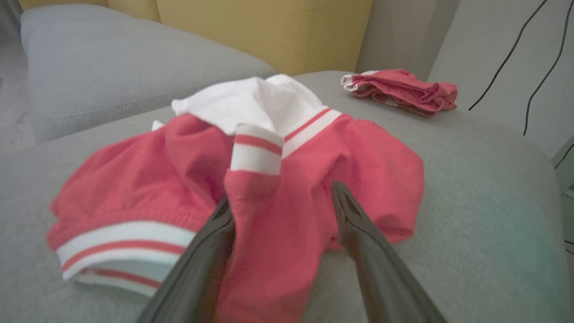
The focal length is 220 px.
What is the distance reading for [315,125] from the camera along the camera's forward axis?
0.17 m

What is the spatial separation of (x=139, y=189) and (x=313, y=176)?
0.09 meters

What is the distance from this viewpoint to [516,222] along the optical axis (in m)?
0.20

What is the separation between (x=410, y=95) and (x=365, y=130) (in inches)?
7.50

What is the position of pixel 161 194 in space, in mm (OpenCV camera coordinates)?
(-58, 11, 100)

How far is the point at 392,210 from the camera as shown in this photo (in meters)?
0.13

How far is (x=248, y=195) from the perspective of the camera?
0.277ft

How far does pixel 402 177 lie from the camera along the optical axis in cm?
15.2

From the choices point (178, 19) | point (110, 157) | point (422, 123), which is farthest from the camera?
point (178, 19)

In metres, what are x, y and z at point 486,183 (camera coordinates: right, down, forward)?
(0.217, 0.014, 0.230)

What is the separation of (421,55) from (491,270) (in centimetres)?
77.0

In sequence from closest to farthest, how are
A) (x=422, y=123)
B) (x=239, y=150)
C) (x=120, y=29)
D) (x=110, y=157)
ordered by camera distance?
1. (x=239, y=150)
2. (x=110, y=157)
3. (x=422, y=123)
4. (x=120, y=29)

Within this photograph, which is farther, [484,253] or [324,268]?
[484,253]

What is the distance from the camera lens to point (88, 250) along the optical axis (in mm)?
94

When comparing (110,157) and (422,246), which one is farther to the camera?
(422,246)

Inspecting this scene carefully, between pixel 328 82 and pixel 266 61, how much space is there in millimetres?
339

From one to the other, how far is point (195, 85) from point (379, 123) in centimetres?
38.6

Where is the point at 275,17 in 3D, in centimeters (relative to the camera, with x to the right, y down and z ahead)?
(-3.4, -43.5, 60.9)

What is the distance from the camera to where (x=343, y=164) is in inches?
5.71

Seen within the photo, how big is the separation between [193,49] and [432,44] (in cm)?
77.6

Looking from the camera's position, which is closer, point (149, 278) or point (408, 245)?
point (149, 278)

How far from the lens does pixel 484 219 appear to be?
19.1 cm

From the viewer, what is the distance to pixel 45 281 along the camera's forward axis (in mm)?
110
